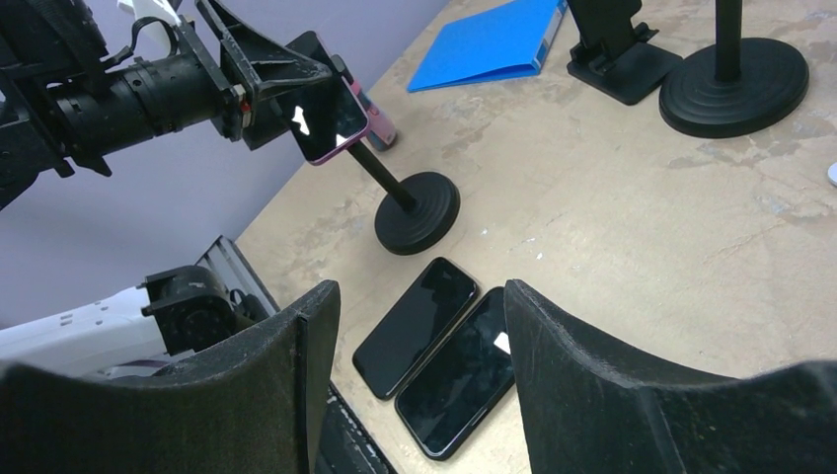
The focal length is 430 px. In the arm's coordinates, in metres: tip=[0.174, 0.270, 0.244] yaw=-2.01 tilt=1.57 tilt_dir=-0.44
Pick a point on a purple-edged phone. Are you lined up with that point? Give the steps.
Purple-edged phone: at (324, 114)
Where the gripper would land if lowered vertically: (588, 438)
Error right in the image: about -0.136 m
Error up in the image: about 0.262 m
Image right, in the arm's axes = (cos(yaw), sin(yaw)) = (cos(-2.01), sin(-2.01)) = (-0.425, -0.905)
Image up, in the arm's axes = (-sin(yaw), cos(yaw)) = (0.905, -0.425)
Move = error right * image right + error up * image up = -0.136 * (-0.425, -0.905) + 0.262 * (0.905, -0.425) = (0.295, 0.012) m
New position = tip + move = (0.174, 0.270) + (0.295, 0.012) = (0.469, 0.282) m
Distance to move = sqrt(0.295^2 + 0.012^2) = 0.295 m
Lined up (within 0.02 m)? 0.295 >= 0.02, so no
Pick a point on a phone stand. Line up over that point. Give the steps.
Phone stand: at (736, 86)
Where the gripper would land if lowered vertically: (588, 438)
Error right in the image: about 0.197 m
Error up in the image: about 0.260 m
Image right, in the arm's axes = (cos(yaw), sin(yaw)) = (cos(-2.01), sin(-2.01)) = (-0.425, -0.905)
Image up, in the arm's axes = (-sin(yaw), cos(yaw)) = (0.905, -0.425)
Move = error right * image right + error up * image up = 0.197 * (-0.425, -0.905) + 0.260 * (0.905, -0.425) = (0.152, -0.289) m
New position = tip + move = (0.174, 0.270) + (0.152, -0.289) = (0.326, -0.019) m
Distance to move = sqrt(0.152^2 + (-0.289)^2) = 0.327 m
Lined up before the move (within 0.02 m)? 0.327 >= 0.02, so no
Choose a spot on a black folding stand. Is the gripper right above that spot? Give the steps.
Black folding stand: at (617, 63)
Where the gripper would land if lowered vertically: (588, 438)
Error right in the image: about 0.125 m
Error up in the image: about 0.371 m
Image right, in the arm's axes = (cos(yaw), sin(yaw)) = (cos(-2.01), sin(-2.01)) = (-0.425, -0.905)
Image up, in the arm's axes = (-sin(yaw), cos(yaw)) = (0.905, -0.425)
Move = error right * image right + error up * image up = 0.125 * (-0.425, -0.905) + 0.371 * (0.905, -0.425) = (0.283, -0.271) m
New position = tip + move = (0.174, 0.270) + (0.283, -0.271) = (0.457, -0.001) m
Distance to move = sqrt(0.283^2 + (-0.271)^2) = 0.392 m
Lined up (within 0.02 m)? 0.392 >= 0.02, so no
